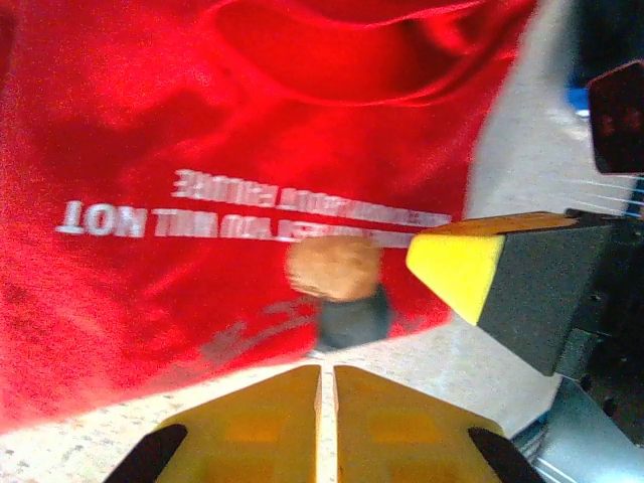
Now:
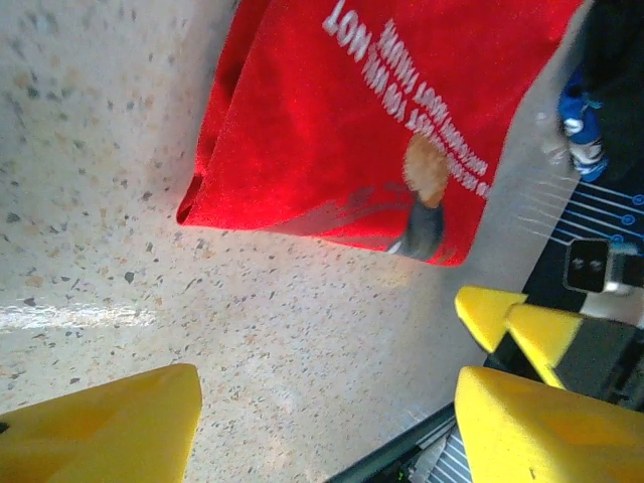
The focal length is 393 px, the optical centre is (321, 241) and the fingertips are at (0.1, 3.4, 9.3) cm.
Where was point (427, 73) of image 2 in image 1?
[288, 180]
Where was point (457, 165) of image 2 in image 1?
[395, 235]
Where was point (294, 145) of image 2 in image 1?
[85, 340]
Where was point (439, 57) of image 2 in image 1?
[300, 157]
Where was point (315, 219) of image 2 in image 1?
[165, 381]
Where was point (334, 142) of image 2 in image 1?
[151, 311]
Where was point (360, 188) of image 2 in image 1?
[220, 332]
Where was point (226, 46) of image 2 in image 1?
out of view
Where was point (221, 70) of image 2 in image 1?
out of view
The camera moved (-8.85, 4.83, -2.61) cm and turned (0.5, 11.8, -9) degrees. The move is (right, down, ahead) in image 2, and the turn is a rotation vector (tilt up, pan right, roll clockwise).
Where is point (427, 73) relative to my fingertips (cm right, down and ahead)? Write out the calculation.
In image 1: (288, 180)
Lens distortion: small
With the camera's turn undone = (288, 180) rotated by (-0.5, -11.8, 9) degrees = (215, 170)
Parallax in x = 215 - 427 = -212 px
Pixels from centre = 215 - 321 = -106 px
Depth = (focal length * move right - pixels from centre * move ahead) / parallax = (393 * (-8.85) - (-106) * (-2.61)) / (-212) = (-3478.05 - 276.66) / (-212) = -3754.71 / (-212) = 17.7 cm
Right of the camera = (x - centre x) * depth / focal length = (427 - 321) * 17.7 / 393 = 4.8 cm
Down from the camera = (y - centre y) * depth / focal length = (73 - 241) * 17.7 / 393 = -7.6 cm
Offset = (right, down, depth) - fingertips = (4.8, -7.6, 17.7) - (0.1, 3.4, 9.3) = (4.7, -11.0, 8.4) cm
Between the fingers? no
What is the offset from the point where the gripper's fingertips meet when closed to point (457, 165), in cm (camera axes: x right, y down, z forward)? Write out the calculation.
In image 1: (395, 235)
Lens distortion: small
With the camera's turn undone = (395, 235) rotated by (-0.5, -11.8, 9) degrees = (313, 244)
Parallax in x = 313 - 457 = -144 px
Pixels from centre = 313 - 321 = -8 px
Depth = (focal length * move right - pixels from centre * move ahead) / parallax = (393 * (-8.85) - (-8) * (-2.61)) / (-144) = (-3478.05 - 20.88) / (-144) = -3498.93 / (-144) = 24.3 cm
Right of the camera = (x - centre x) * depth / focal length = (457 - 321) * 24.3 / 393 = 8.4 cm
Down from the camera = (y - centre y) * depth / focal length = (165 - 241) * 24.3 / 393 = -4.7 cm
Offset = (right, down, depth) - fingertips = (8.4, -4.7, 24.3) - (0.1, 3.4, 9.3) = (8.3, -8.1, 15.0) cm
Between the fingers? no
